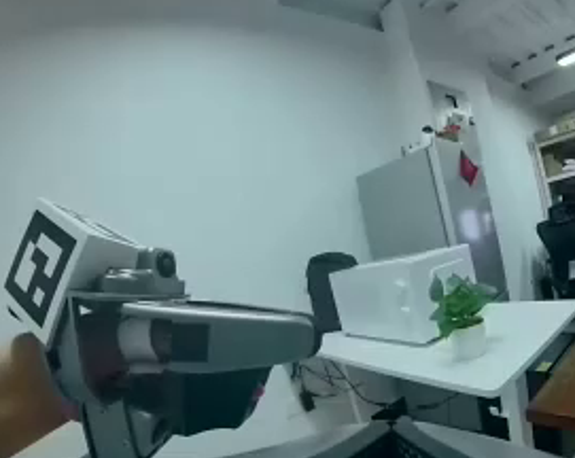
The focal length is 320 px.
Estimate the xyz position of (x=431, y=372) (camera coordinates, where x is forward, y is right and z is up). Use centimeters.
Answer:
(62.9, 31.1, -32.4)

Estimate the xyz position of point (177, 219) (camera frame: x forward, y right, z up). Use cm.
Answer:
(149.4, -48.9, 4.6)

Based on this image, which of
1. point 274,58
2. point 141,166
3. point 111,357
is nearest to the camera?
point 111,357

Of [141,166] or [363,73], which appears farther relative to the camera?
[363,73]

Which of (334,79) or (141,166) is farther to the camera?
(334,79)

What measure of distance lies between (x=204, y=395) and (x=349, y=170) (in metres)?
1.79

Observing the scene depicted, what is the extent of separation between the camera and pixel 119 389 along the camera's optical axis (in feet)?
0.59

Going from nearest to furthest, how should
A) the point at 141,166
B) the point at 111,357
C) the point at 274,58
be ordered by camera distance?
the point at 111,357 → the point at 141,166 → the point at 274,58

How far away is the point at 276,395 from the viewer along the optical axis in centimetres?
150.4

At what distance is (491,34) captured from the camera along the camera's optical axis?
2509 millimetres

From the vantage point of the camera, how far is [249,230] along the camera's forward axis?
5.246ft

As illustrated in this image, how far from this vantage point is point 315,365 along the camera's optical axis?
1.52 m

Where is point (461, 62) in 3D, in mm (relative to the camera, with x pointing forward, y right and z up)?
(2291, 1331, 1435)

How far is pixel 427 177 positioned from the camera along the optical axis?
54.41 inches

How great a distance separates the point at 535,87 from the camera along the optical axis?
3.07 metres

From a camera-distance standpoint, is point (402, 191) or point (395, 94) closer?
point (402, 191)

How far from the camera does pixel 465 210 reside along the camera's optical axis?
1383 millimetres

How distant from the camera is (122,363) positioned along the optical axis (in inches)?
7.05

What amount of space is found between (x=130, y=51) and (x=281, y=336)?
73.66 inches

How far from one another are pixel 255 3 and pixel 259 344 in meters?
2.28

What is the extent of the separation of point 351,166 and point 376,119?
43.6 cm

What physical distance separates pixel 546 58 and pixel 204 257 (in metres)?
3.95

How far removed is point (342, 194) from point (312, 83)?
0.71m
